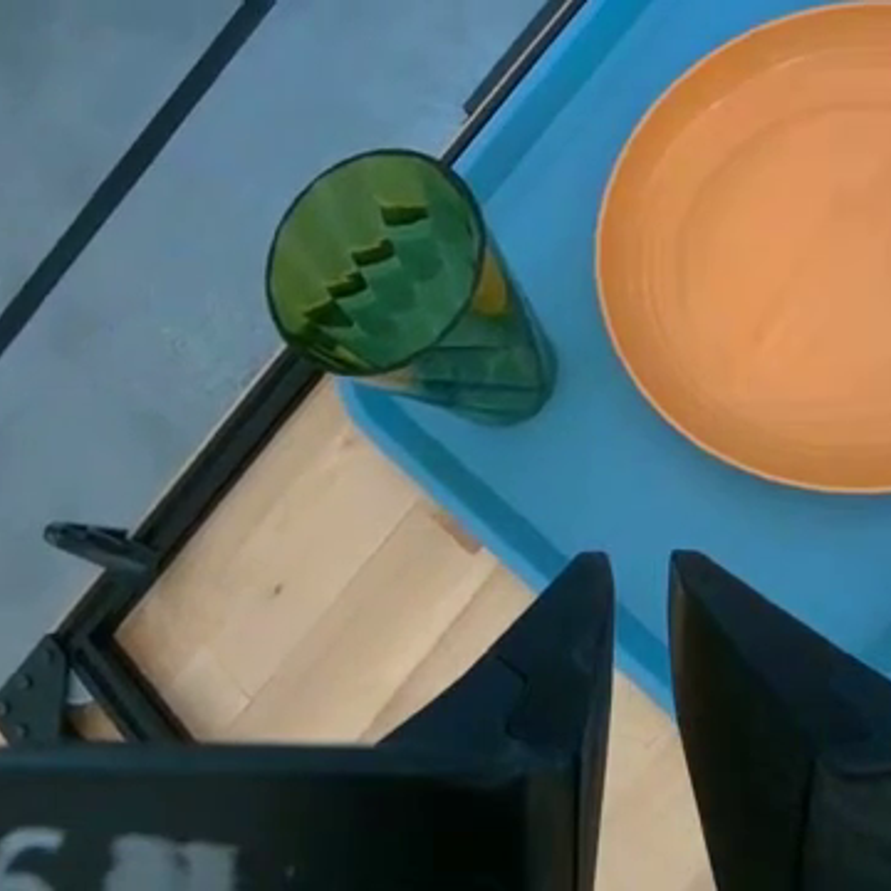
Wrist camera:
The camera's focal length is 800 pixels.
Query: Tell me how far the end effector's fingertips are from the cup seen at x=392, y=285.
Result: 0.276 m
